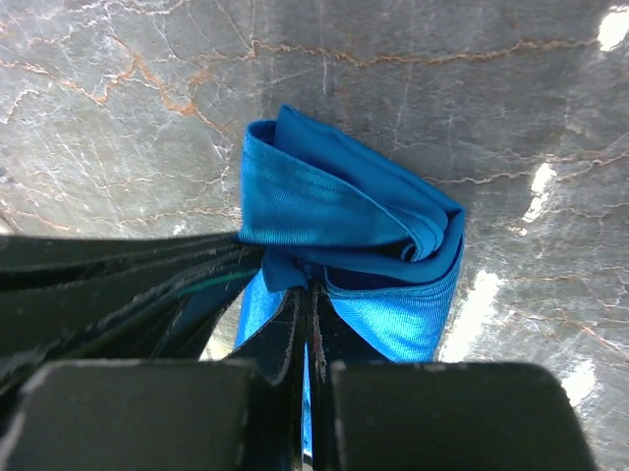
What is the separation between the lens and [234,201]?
16.9cm

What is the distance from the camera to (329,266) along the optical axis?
13.3 cm

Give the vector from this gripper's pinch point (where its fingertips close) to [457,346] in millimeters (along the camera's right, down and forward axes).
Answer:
(64, 27, 15)

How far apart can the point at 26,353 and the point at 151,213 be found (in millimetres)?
148

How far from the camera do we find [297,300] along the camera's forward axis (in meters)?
0.12

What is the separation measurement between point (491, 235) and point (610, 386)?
78 millimetres

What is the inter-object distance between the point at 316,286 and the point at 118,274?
67mm

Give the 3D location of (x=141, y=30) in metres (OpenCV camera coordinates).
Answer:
(-0.061, -0.073, 0.135)

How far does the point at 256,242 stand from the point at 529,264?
0.09 metres

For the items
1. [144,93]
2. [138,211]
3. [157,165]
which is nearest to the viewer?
[144,93]

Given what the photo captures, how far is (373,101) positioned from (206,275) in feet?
0.23

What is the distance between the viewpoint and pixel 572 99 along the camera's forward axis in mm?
92

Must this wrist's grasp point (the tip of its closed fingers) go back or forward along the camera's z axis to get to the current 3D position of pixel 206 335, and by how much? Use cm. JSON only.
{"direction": "back", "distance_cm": 1.9}

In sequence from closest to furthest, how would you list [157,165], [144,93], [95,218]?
[144,93], [157,165], [95,218]

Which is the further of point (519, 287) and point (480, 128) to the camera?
point (519, 287)

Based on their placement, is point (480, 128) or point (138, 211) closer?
point (480, 128)

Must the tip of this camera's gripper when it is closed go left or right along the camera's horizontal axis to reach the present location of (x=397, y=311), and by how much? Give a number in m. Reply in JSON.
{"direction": "right", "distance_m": 0.031}

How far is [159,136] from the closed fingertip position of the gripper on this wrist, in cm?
9.1

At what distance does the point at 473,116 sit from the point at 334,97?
4.1cm

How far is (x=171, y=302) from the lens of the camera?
10.2 centimetres

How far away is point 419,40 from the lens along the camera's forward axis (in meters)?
0.10

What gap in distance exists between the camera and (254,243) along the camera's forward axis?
0.421ft

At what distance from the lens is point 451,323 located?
15.7 cm

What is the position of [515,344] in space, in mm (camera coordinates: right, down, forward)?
(79, 42, 149)

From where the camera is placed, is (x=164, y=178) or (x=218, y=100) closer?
(x=218, y=100)

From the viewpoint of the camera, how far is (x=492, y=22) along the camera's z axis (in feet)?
0.29

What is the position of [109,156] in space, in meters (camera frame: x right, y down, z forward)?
(-0.101, -0.040, 0.189)
